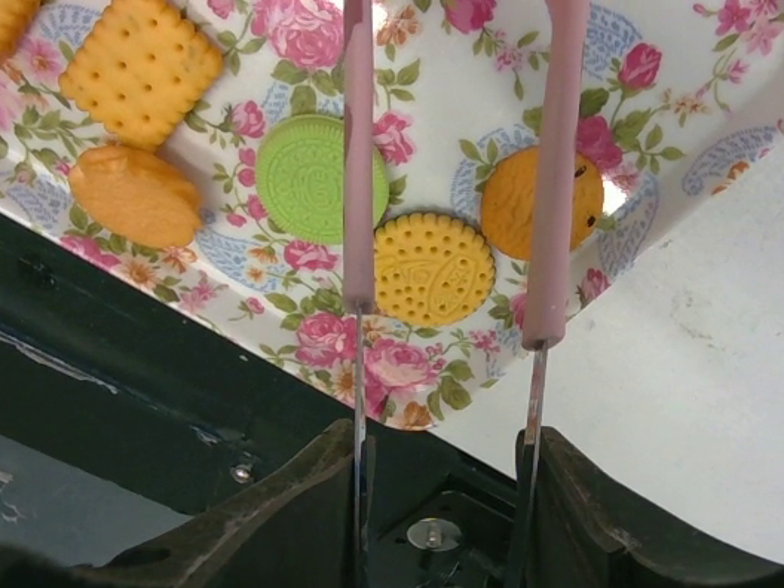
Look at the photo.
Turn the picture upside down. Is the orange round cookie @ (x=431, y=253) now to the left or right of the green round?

left

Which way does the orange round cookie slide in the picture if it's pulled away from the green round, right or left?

right

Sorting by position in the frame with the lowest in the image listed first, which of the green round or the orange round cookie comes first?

the orange round cookie

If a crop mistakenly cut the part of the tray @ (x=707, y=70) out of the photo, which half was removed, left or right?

right

